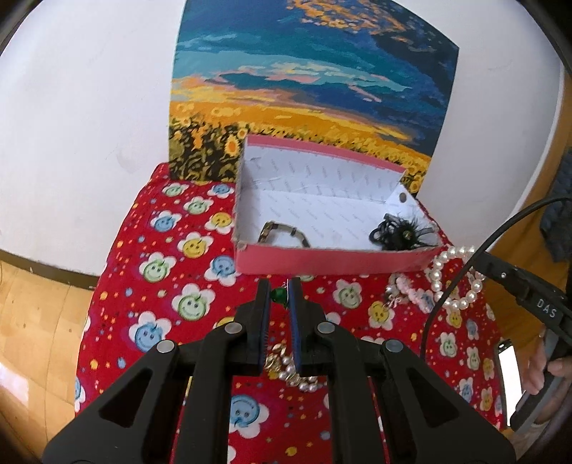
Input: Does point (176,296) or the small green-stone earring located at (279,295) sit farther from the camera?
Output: Point (176,296)
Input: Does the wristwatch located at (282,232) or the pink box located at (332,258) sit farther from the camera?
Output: The wristwatch
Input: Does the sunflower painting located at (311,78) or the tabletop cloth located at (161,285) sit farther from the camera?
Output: The sunflower painting
